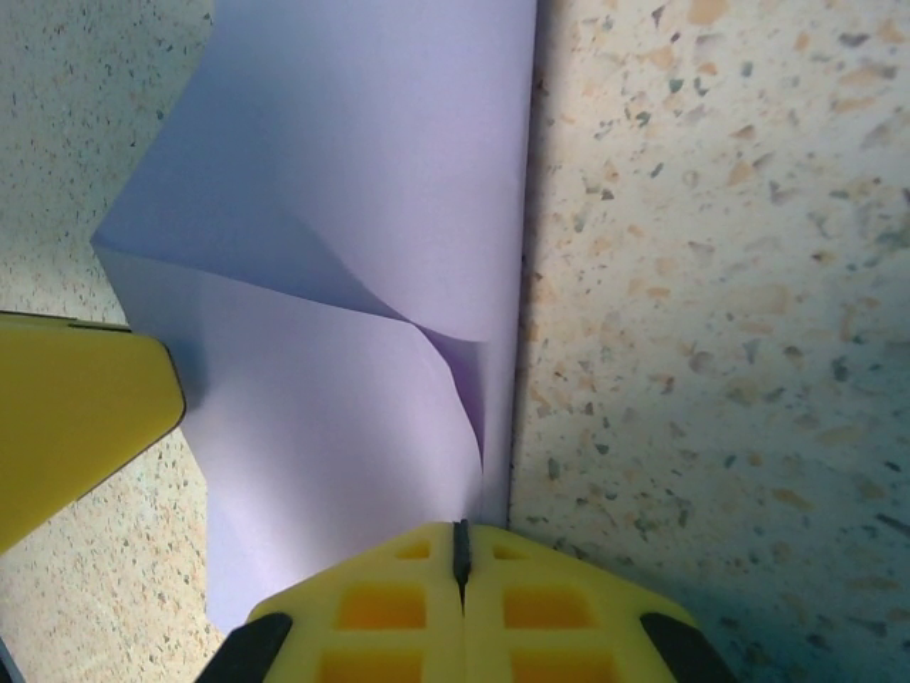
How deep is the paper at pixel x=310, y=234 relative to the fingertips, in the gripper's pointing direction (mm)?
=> 39 mm
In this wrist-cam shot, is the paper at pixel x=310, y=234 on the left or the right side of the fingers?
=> Left
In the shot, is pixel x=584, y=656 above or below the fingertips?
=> Below
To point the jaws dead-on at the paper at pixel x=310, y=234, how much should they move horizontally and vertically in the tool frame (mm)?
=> 30 mm left and 44 mm up
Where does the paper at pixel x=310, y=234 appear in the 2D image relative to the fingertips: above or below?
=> Above
